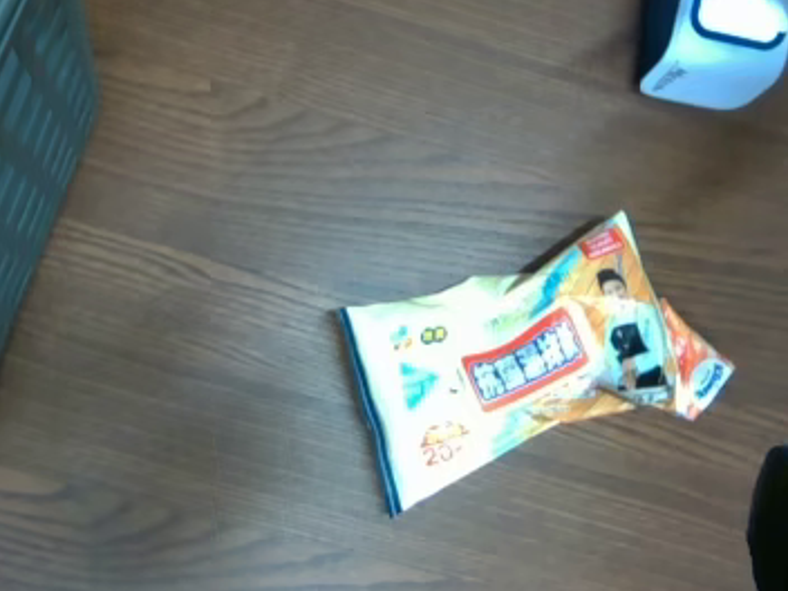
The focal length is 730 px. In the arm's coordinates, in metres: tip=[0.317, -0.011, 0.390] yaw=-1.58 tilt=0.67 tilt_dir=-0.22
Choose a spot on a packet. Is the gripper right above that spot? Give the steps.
Packet: pixel (500, 359)
Going straight down, the gripper lands at: (251, 396)
Error right in the picture ≈ 0.156 m
Error up in the picture ≈ 0.026 m
Picture right, in the arm's axes = (cos(yaw), sin(yaw)) = (cos(-1.58), sin(-1.58)) = (-0.009, -1.000)
Picture up, in the arm's axes = (-sin(yaw), cos(yaw)) = (1.000, -0.009)
Move = error right * picture right + error up * picture up = 0.156 * (-0.009, -1.000) + 0.026 * (1.000, -0.009) = (0.025, -0.156) m
Target = tip + move = (0.317, -0.011) + (0.025, -0.156) = (0.342, -0.167) m
Length of the move = sqrt(0.025^2 + (-0.156)^2) = 0.158 m
Lined up (within 0.02 m)? 0.158 >= 0.02, so no
